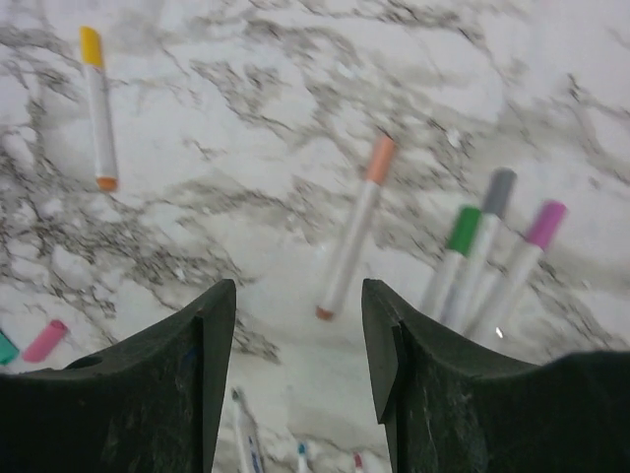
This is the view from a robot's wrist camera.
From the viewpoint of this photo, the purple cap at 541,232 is 23.1 cm away.
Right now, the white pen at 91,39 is 26.6 cm from the gripper tips.
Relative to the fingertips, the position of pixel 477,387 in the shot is lower.
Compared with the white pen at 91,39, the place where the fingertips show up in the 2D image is lower.
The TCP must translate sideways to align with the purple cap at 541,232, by 14.3 cm to the right.
